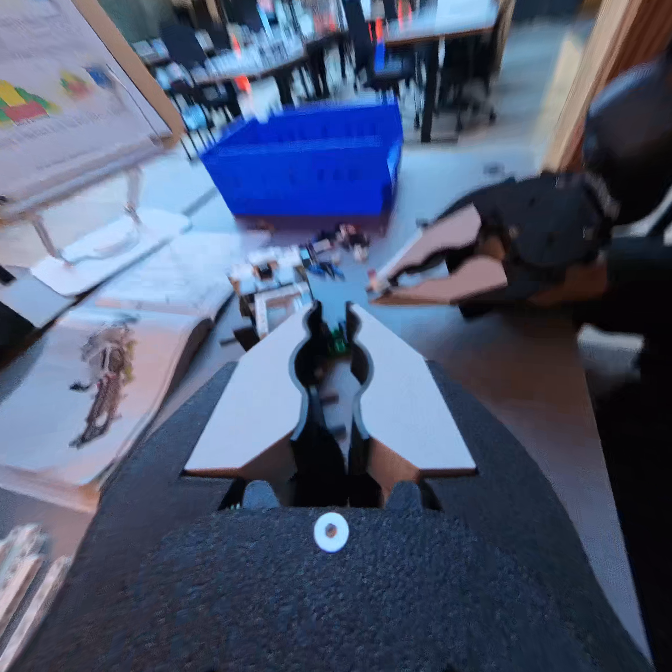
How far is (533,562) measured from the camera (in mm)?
49

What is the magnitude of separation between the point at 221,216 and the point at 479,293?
0.47 metres

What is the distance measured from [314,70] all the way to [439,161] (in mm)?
4432

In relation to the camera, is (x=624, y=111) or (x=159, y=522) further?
(x=624, y=111)

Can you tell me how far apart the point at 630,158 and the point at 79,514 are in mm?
390

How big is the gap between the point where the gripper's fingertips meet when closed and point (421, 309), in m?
0.17

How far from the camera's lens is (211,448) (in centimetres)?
6.8

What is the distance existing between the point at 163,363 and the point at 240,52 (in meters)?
4.57

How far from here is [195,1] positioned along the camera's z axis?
186.32 inches

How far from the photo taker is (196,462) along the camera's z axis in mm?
65

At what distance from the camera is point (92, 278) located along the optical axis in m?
0.42

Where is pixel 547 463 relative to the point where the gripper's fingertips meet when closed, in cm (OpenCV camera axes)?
(14.6, 10.2, 4.1)

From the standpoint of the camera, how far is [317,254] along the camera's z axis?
39.2 centimetres

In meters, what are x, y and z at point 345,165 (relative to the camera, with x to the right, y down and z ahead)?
(0.014, -0.236, 0.390)

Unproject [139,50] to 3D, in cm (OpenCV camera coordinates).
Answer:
(-267.0, -387.1, 382.4)

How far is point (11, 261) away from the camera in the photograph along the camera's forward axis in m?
2.10

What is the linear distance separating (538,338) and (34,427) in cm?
47.3

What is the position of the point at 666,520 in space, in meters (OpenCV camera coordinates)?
(0.195, 0.109, 0.166)

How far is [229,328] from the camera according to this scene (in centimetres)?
32.0

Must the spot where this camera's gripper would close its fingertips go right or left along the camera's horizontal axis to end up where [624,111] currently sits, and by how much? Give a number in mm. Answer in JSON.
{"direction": "right", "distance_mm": 120}

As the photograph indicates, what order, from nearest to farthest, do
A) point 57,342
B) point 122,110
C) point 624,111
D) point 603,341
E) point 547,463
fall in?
point 624,111, point 547,463, point 603,341, point 57,342, point 122,110

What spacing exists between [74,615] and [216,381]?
0.173 feet

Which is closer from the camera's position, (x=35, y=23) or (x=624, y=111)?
(x=624, y=111)

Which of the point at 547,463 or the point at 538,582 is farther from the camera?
the point at 547,463

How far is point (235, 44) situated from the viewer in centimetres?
450.7

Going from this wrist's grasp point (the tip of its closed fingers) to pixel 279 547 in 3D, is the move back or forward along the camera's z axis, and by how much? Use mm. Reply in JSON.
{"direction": "back", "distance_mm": 105}

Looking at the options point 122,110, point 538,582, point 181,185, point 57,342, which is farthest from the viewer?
point 181,185
